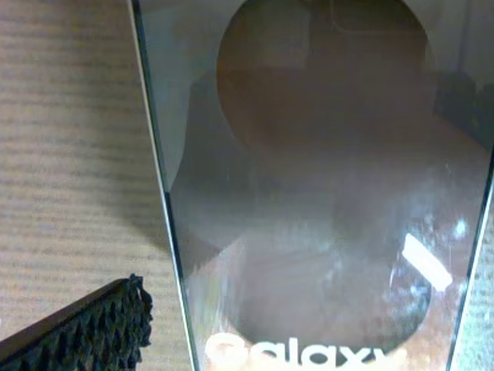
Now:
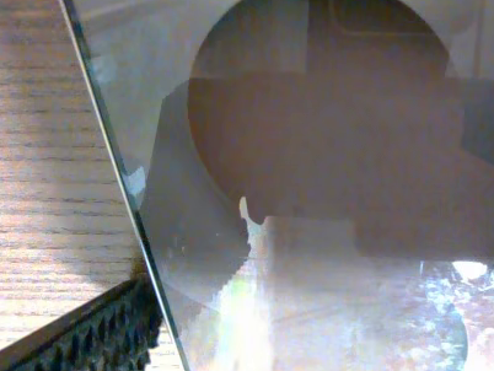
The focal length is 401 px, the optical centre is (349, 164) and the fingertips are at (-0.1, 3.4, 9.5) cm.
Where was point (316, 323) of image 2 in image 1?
[301, 265]
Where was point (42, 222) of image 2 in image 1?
[93, 176]
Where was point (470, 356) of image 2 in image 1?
[432, 301]
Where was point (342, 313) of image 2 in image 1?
[327, 255]
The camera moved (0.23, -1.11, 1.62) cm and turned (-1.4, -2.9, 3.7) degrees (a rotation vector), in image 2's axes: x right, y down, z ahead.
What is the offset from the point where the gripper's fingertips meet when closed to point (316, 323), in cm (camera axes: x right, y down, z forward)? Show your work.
Match in image 1: (301, 265)
Lens distortion: small
Without the rotation = (301, 265) rotated by (1.4, 2.9, -3.7) degrees = (328, 256)
Parallax in y = 256 - 323 = -67 px
Pixels from centre = 256 - 164 = 92 px
Depth = (focal length × move down - pixels from centre × move ahead) / parallax = (401 × (-1.11) - 92 × 1.62) / (-67) = (-445.11 - 149.04) / (-67) = -594.15 / (-67) = 8.9 cm
Right of the camera = (x - centre x) × depth / focal length = (316 - 349) × 8.9 / 401 = -0.7 cm
Down from the camera = (y - centre y) × depth / focal length = (323 - 164) × 8.9 / 401 = 3.5 cm
From the fingertips = (right, down, depth) - fingertips = (-0.7, 3.5, 8.9) - (-0.1, 3.4, 9.5) = (-0.6, 0.1, -0.6) cm
Between the fingers? yes
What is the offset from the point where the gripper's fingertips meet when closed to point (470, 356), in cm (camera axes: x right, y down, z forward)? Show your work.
Match in image 1: (432, 301)
Lens distortion: small
Without the rotation = (432, 301) rotated by (1.4, 2.9, -3.7) degrees = (461, 285)
Parallax in y = 285 - 356 = -71 px
Pixels from centre = 285 - 164 = 121 px
Depth = (focal length × move down - pixels from centre × move ahead) / parallax = (401 × (-1.11) - 121 × 1.62) / (-71) = (-445.11 - 196.02) / (-71) = -641.13 / (-71) = 9.0 cm
Right of the camera = (x - centre x) × depth / focal length = (470 - 349) × 9.0 / 401 = 2.7 cm
Down from the camera = (y - centre y) × depth / focal length = (356 - 164) × 9.0 / 401 = 4.3 cm
From the fingertips = (right, down, depth) - fingertips = (2.7, 4.3, 9.0) - (-0.1, 3.4, 9.5) = (2.8, 0.9, -0.5) cm
Between the fingers? maybe
